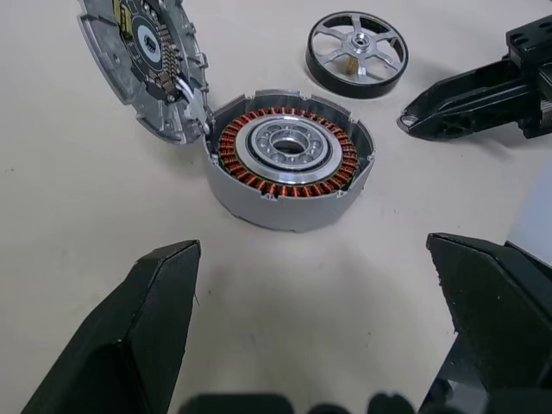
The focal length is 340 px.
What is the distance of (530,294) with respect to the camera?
6.4cm

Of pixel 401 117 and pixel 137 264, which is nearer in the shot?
pixel 137 264

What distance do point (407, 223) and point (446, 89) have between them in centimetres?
10.6

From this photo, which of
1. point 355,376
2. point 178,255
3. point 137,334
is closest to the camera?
point 137,334

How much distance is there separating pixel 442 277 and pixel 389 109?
173 millimetres

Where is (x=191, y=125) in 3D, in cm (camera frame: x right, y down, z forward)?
(-3.9, -3.8, 15.6)

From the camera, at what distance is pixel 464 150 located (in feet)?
0.734

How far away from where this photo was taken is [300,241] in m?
0.167

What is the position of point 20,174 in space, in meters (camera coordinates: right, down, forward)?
(-0.128, -0.017, 0.169)

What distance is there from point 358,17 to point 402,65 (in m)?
0.048

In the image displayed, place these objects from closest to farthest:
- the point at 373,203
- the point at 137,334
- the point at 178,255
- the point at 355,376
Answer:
the point at 137,334, the point at 178,255, the point at 355,376, the point at 373,203

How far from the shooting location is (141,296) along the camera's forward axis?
67 mm

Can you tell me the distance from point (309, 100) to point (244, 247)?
9.4 cm

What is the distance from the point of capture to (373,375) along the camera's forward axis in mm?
134

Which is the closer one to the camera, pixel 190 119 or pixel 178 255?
pixel 178 255

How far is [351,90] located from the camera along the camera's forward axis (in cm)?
23.7

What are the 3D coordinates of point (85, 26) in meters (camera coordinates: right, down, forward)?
(-0.060, -0.057, 0.105)

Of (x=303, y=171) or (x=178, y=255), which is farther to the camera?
(x=303, y=171)

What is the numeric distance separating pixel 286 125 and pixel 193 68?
5.4cm

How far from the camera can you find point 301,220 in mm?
163

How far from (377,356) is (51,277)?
0.138 meters

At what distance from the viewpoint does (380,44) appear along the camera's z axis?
25.0 cm

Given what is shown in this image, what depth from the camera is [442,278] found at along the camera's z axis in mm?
95
